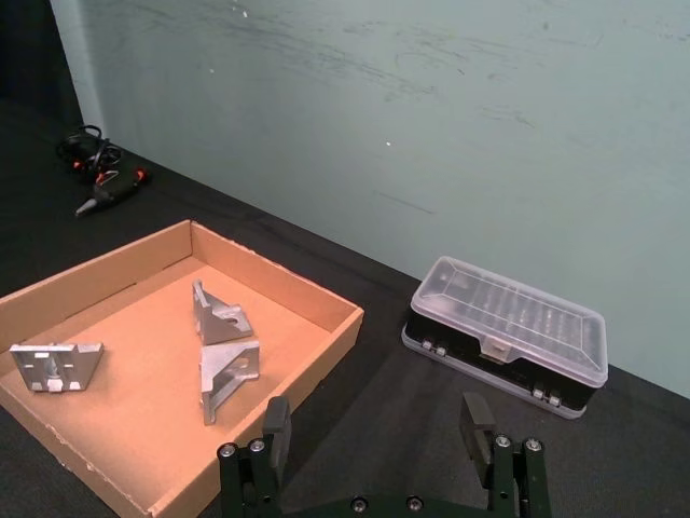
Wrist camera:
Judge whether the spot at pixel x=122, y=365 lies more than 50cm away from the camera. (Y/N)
N.
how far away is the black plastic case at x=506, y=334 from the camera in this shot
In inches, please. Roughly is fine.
13in.
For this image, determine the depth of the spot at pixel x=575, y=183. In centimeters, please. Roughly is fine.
59cm.
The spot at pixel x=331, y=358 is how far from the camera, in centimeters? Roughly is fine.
32cm.
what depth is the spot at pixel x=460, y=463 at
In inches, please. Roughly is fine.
11in.
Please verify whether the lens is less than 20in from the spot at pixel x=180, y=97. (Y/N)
N.
